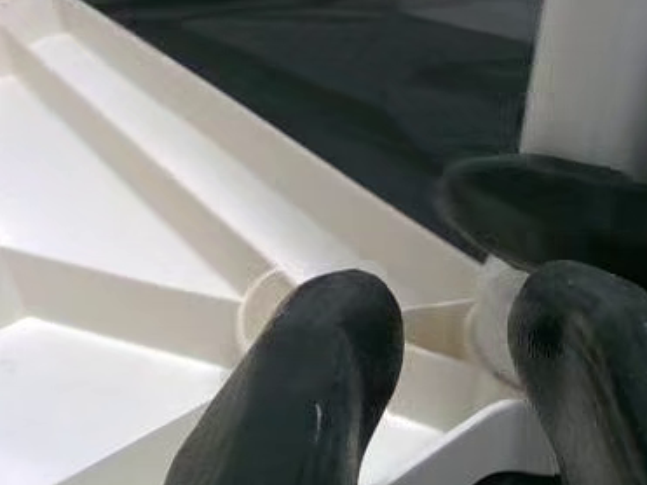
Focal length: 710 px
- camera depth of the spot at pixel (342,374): 7 cm
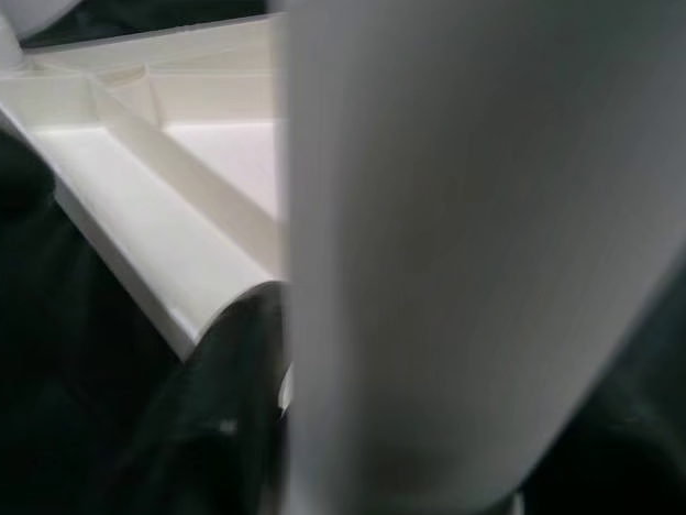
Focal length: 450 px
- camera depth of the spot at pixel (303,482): 7 cm
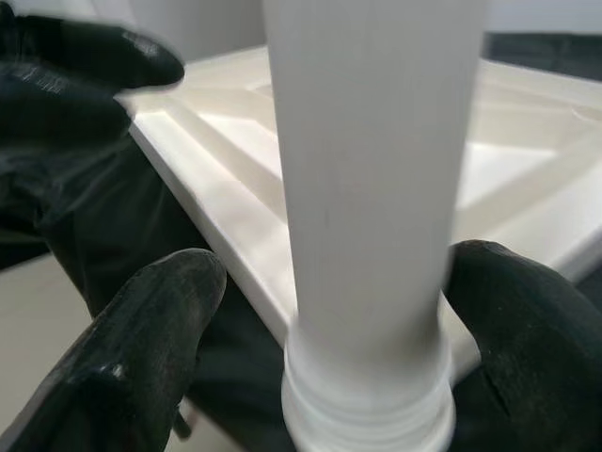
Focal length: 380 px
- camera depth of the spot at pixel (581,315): 6 cm
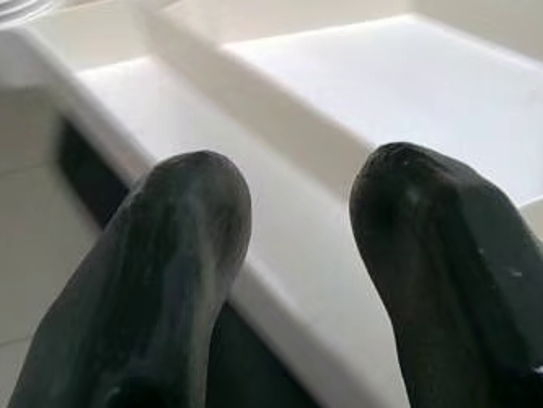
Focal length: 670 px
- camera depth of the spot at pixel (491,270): 7 cm
